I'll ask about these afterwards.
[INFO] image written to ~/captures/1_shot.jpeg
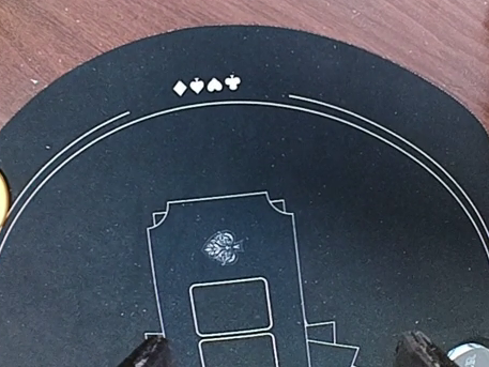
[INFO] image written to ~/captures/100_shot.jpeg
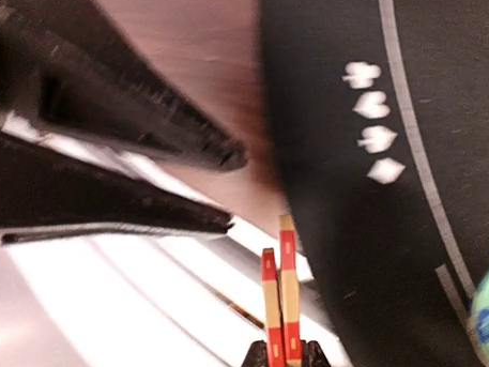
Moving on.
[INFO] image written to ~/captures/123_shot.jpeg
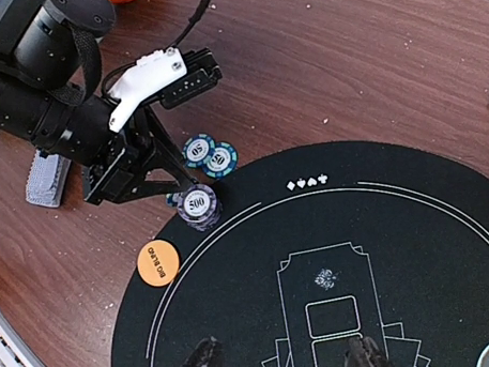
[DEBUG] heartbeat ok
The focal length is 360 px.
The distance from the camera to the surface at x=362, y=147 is thirty-six centimetres.
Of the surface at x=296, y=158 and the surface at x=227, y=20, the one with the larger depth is the surface at x=227, y=20.
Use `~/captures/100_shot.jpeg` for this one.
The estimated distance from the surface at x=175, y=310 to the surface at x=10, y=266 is twenty centimetres.
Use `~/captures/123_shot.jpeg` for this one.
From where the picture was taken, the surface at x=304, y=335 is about thirty-one centimetres away.
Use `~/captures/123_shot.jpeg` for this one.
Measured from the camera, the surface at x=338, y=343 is thirty centimetres away.
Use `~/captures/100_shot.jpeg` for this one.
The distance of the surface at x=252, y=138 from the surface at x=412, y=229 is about seven centimetres.
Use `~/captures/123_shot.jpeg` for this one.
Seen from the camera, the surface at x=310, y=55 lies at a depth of forty-one centimetres.
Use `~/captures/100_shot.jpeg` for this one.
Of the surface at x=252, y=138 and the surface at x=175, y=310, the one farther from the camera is the surface at x=175, y=310.
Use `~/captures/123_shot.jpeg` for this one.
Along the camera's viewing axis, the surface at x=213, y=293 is thirty-five centimetres out.
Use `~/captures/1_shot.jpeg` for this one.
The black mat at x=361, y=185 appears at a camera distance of twenty-one centimetres.
